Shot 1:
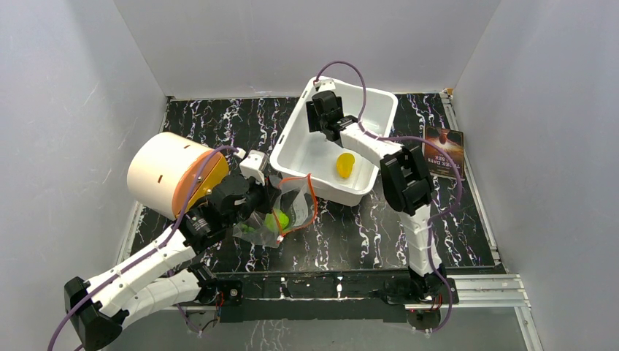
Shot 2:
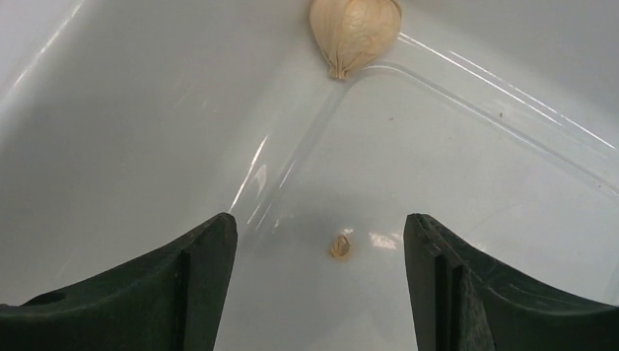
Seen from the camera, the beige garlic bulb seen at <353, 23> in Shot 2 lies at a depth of 21.5 centimeters.
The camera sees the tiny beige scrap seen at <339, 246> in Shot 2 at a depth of 23.6 centimeters.
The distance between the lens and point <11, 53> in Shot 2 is 10.4 centimeters.
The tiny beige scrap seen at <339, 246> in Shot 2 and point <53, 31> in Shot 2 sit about 16.9 centimeters from each other.
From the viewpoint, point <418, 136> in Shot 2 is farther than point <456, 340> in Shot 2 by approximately 15.8 centimeters.
